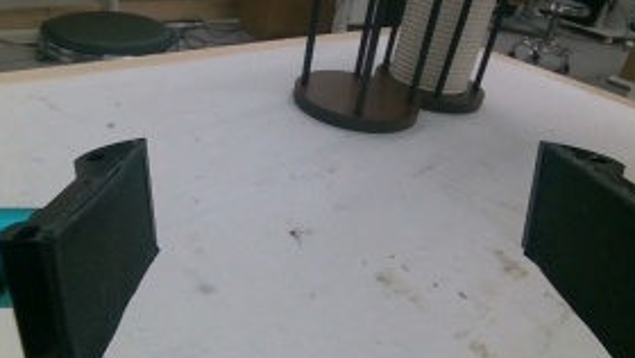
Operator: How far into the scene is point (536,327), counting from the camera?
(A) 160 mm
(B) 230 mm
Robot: (B) 230 mm
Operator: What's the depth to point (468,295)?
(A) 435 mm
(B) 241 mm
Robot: (B) 241 mm
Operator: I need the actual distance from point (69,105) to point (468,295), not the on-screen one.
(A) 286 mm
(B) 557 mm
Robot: (A) 286 mm
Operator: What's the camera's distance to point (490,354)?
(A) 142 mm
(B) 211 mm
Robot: (B) 211 mm
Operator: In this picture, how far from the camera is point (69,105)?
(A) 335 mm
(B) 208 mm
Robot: (A) 335 mm
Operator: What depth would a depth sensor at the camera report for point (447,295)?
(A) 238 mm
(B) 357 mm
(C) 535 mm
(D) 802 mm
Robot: (A) 238 mm
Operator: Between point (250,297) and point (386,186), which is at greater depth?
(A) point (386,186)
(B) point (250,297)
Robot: (A) point (386,186)
